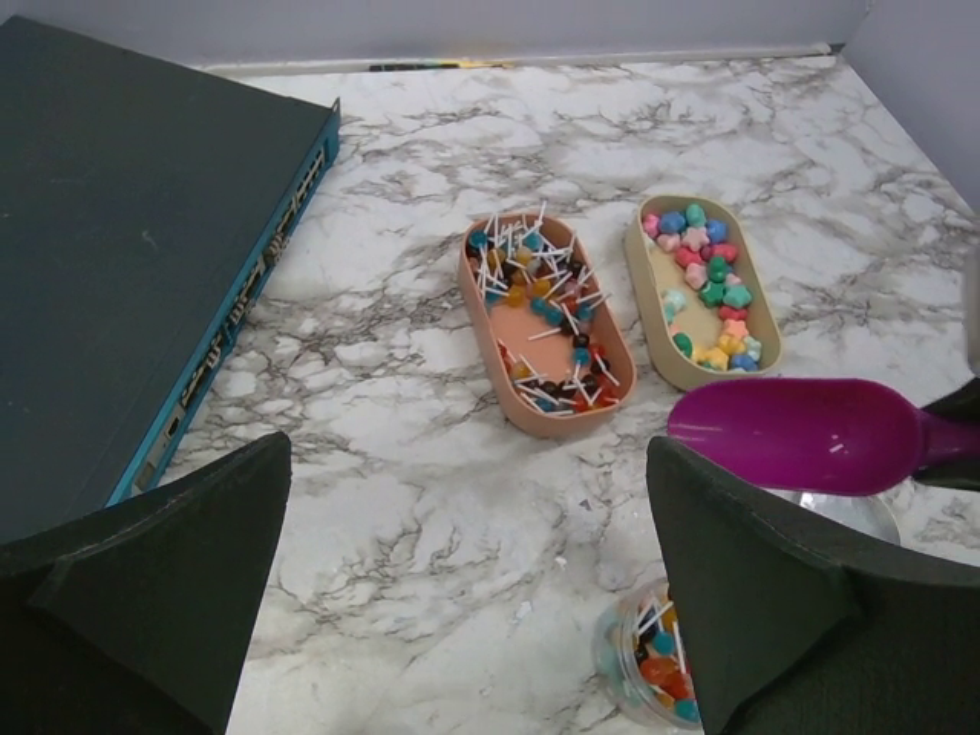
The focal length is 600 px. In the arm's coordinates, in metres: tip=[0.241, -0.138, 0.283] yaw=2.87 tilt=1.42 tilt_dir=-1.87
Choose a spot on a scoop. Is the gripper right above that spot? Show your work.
Scoop: at (838, 437)
Where the gripper would land: (412, 623)
Gap right in the picture ≈ 0.198 m
Gap up in the picture ≈ 0.067 m
Picture right, in the arm's axes = (cos(yaw), sin(yaw)) = (cos(2.87), sin(2.87)) = (-0.963, 0.268)
Picture up, in the arm's axes = (-sin(yaw), cos(yaw)) = (-0.268, -0.963)
Move = gap right × picture right + gap up × picture up = 0.198 × (-0.963, 0.268) + 0.067 × (-0.268, -0.963) = (-0.209, -0.011) m
Goal = tip + move = (0.241, -0.138) + (-0.209, -0.011) = (0.032, -0.149) m
Length of the move = √((-0.209)² + (-0.011)²) = 0.209 m
Lined up (within 0.02 m)? 0.209 ≥ 0.02, so no
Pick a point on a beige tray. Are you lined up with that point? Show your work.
Beige tray: at (654, 271)
Where the gripper would land: (412, 623)
Gap right in the picture ≈ 0.199 m
Gap up in the picture ≈ 0.306 m
Picture right, in the arm's axes = (cos(yaw), sin(yaw)) = (cos(2.87), sin(2.87)) = (-0.963, 0.268)
Picture up, in the arm's axes = (-sin(yaw), cos(yaw)) = (-0.268, -0.963)
Move = gap right × picture right + gap up × picture up = 0.199 × (-0.963, 0.268) + 0.306 × (-0.268, -0.963) = (-0.274, -0.241) m
Goal = tip + move = (0.241, -0.138) + (-0.274, -0.241) = (-0.033, -0.379) m
Length of the move = √((-0.274)² + (-0.241)²) = 0.365 m
Lined up (within 0.02 m)? 0.365 ≥ 0.02, so no
